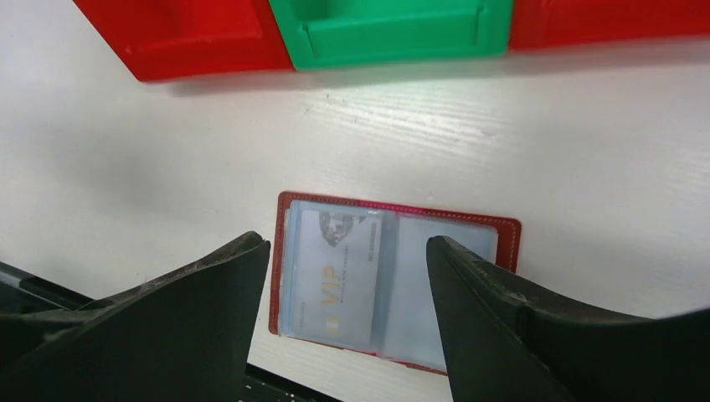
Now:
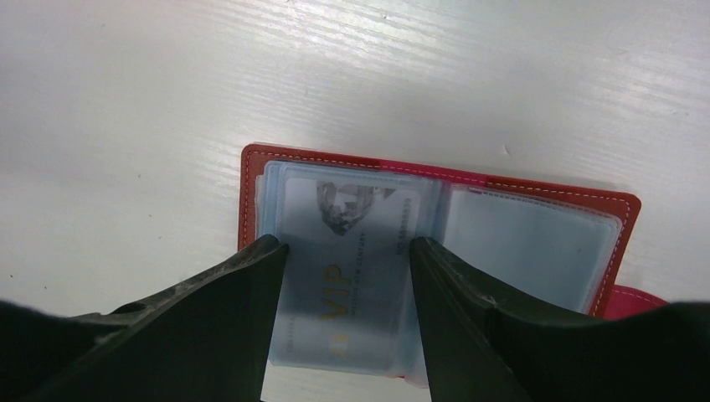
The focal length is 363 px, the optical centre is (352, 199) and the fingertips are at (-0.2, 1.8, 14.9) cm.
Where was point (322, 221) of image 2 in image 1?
[322, 237]
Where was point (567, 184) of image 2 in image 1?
[472, 213]
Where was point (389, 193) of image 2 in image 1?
[362, 219]
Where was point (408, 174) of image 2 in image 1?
[374, 208]
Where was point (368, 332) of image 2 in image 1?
[352, 316]
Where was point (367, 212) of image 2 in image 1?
[349, 231]
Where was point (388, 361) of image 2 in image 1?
[365, 339]
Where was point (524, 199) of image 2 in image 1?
[445, 221]
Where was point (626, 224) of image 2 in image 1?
[515, 237]
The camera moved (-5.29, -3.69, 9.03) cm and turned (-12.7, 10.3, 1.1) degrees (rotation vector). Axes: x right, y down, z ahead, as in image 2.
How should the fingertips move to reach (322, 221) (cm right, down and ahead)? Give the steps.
In image 1: (322, 237)
Lens distortion: small
With the camera's turn undone = (322, 237) rotated by (12.7, -10.3, -1.1) degrees = (254, 157)
Disparity in x = 254 - 322 = -68 px
Pixels from centre = 254 - 352 = -98 px
Depth = (focal length * move right - pixels from centre * move ahead) / disparity = (363 * (-5.29) - (-98) * 9.03) / (-68) = (-1920.27 - (-884.94)) / (-68) = -1035.33 / (-68) = 15.2 cm
Right of the camera = (x - centre x) * depth / focal length = (322 - 352) * 15.2 / 363 = -1.3 cm
Down from the camera = (y - centre y) * depth / focal length = (221 - 199) * 15.2 / 363 = 0.9 cm
Offset = (right, down, depth) - fingertips = (-1.3, 0.9, 15.2) - (-0.2, 1.8, 14.9) = (-1.1, -0.9, 0.3) cm
Between the fingers? maybe
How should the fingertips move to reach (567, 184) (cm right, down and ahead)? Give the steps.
In image 1: (472, 213)
Lens distortion: small
With the camera's turn undone = (472, 213) rotated by (12.7, -10.3, -1.1) degrees = (404, 131)
Disparity in x = 404 - 567 = -163 px
Pixels from centre = 404 - 352 = 52 px
Depth = (focal length * move right - pixels from centre * move ahead) / disparity = (363 * (-5.29) - 52 * 9.03) / (-163) = (-1920.27 - 469.56) / (-163) = -2389.83 / (-163) = 14.7 cm
Right of the camera = (x - centre x) * depth / focal length = (567 - 352) * 14.7 / 363 = 8.7 cm
Down from the camera = (y - centre y) * depth / focal length = (184 - 199) * 14.7 / 363 = -0.6 cm
Offset = (right, down, depth) - fingertips = (8.7, -0.6, 14.7) - (-0.2, 1.8, 14.9) = (8.9, -2.4, -0.2) cm
Between the fingers? no
